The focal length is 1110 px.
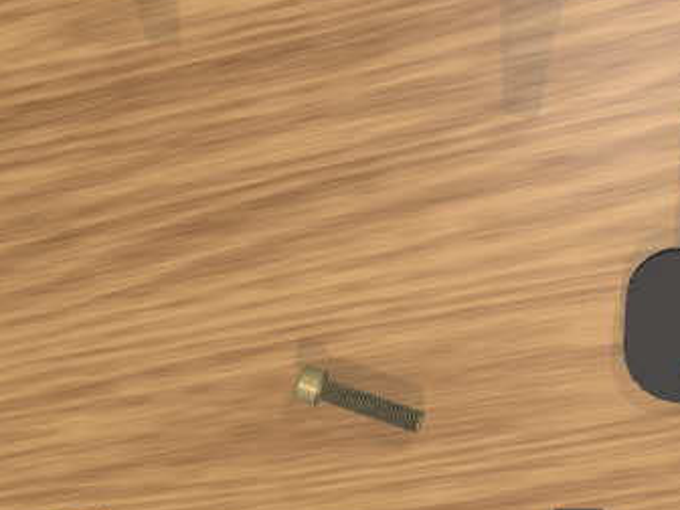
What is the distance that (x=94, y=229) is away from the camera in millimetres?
198

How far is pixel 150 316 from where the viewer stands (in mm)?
198

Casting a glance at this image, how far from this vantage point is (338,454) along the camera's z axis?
7.61 inches

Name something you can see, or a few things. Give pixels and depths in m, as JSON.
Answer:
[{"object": "bolt", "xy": [353, 399], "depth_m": 0.186}]

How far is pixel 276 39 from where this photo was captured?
18.2 cm

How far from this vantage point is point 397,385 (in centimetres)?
18.8
